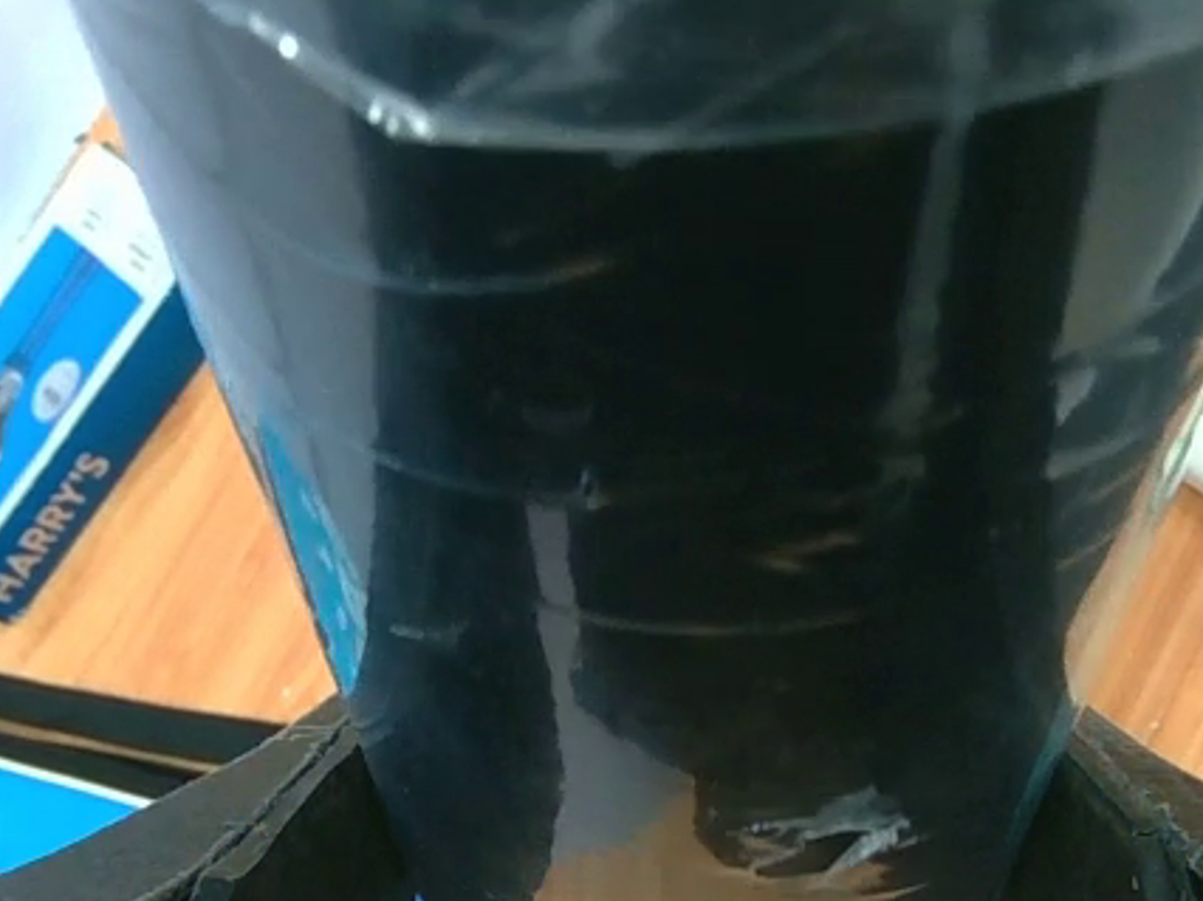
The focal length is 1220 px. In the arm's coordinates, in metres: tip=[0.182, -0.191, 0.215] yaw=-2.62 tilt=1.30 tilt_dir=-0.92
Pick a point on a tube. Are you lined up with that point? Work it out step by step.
Tube: pixel (721, 275)
Spot straight below the gripper: (1045, 872)
Offset right in the picture ~ 0.043 m, after correcting for the viewing angle (in raw pixels, the point is left of the landing spot)
Offset up in the picture ~ -0.008 m, after correcting for the viewing angle (in raw pixels, the point is above the landing spot)
Picture right, in the arm's axes = (cos(yaw), sin(yaw)) = (cos(-2.62), sin(-2.62)) = (-0.867, -0.498)
Picture up, in the arm's axes = (-sin(yaw), cos(yaw)) = (0.498, -0.867)
Move = offset right * picture right + offset up * picture up = 0.043 * (-0.867, -0.498) + (-0.008) * (0.498, -0.867) = (-0.041, -0.014) m
Target = tip + move = (0.182, -0.191) + (-0.041, -0.014) = (0.141, -0.205) m
Distance to move = sqrt((-0.041)**2 + (-0.014)**2) = 0.043 m
Lined up (within 0.02 m)? 0.043 >= 0.02, so no
